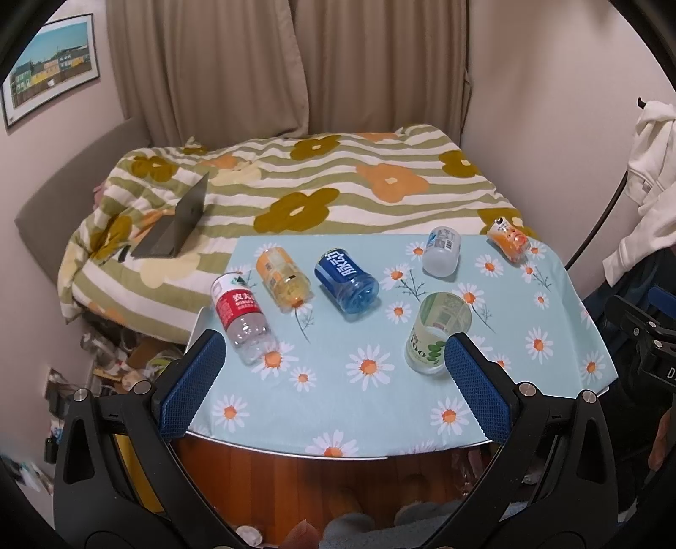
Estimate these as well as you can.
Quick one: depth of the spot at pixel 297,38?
The spot at pixel 297,38 sits about 101.0 cm away.
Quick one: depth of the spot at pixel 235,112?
The spot at pixel 235,112 sits about 131.4 cm away.
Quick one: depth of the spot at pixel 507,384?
The spot at pixel 507,384 sits about 6.7 cm away.
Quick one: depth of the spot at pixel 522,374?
The spot at pixel 522,374 sits about 28.8 cm away.
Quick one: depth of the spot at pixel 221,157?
The spot at pixel 221,157 sits about 120.0 cm away.
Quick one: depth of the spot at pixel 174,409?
The spot at pixel 174,409 sits about 6.2 cm away.
